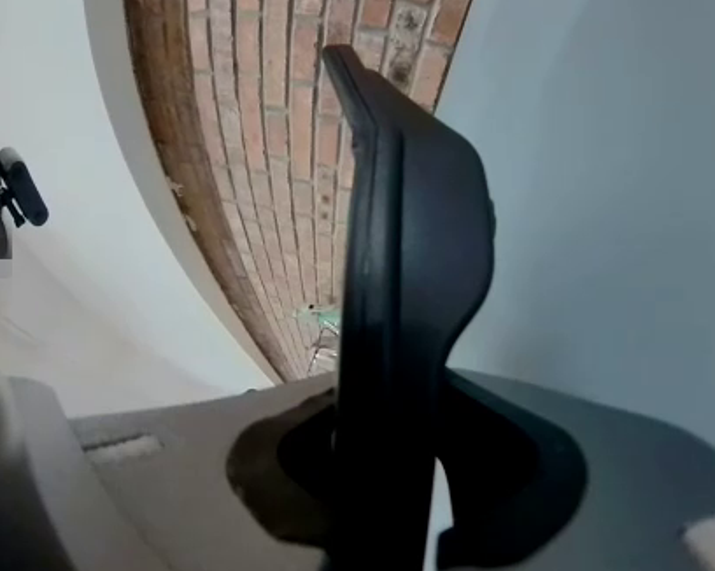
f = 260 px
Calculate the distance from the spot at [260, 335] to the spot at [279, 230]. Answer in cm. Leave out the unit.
105
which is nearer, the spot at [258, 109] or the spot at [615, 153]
spot at [615, 153]
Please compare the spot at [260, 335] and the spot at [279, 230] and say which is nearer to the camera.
spot at [279, 230]
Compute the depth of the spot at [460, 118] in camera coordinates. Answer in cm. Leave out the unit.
28
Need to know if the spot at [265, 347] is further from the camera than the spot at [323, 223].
Yes.
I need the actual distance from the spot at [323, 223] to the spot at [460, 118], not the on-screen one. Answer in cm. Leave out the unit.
51
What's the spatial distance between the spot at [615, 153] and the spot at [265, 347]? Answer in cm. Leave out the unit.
199
